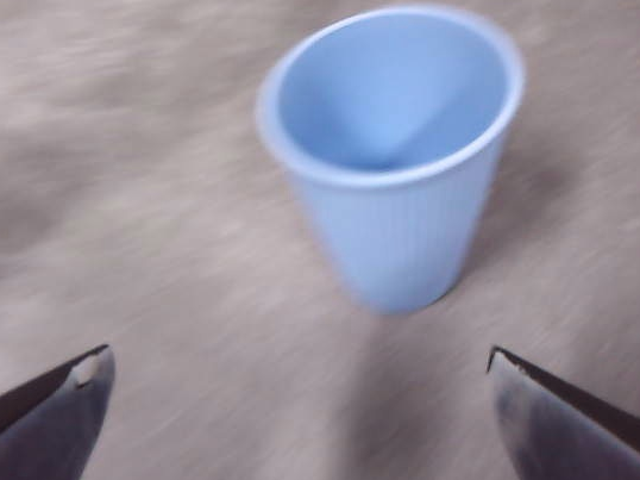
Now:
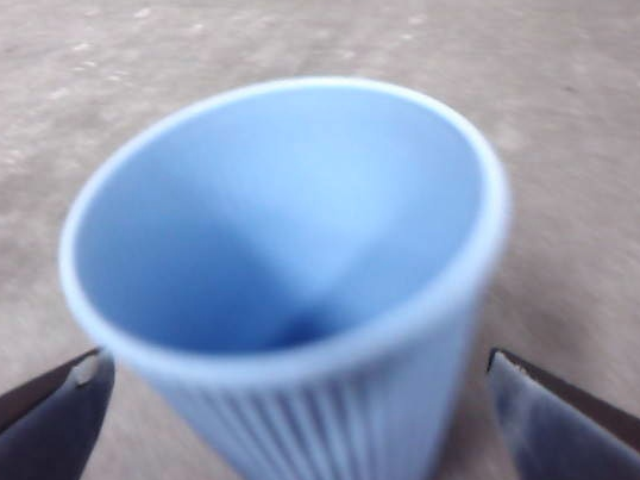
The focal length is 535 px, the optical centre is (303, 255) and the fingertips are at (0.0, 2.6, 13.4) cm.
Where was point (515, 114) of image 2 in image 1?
[540, 12]
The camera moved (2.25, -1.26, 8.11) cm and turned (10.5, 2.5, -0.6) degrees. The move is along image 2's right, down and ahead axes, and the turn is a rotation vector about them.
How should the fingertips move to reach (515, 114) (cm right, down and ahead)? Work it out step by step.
Same point in image 1: (540, 12)
Lens distortion: small, but the parallax is too slight for a reliable depth
Depth by eye ≈ 28.7 cm
Right of the camera = (x − centre x) × depth ÷ focal length = (515 − 303) × 28.7 ÷ 535 = 11.4 cm
Down from the camera = (y − centre y) × depth ÷ focal length = (114 − 255) × 28.7 ÷ 535 = -7.6 cm
Offset = (right, down, depth) − fingertips = (11.4, -7.6, 28.7) − (0.0, 2.6, 13.4) = (11.4, -10.2, 15.3) cm
Between the fingers? no
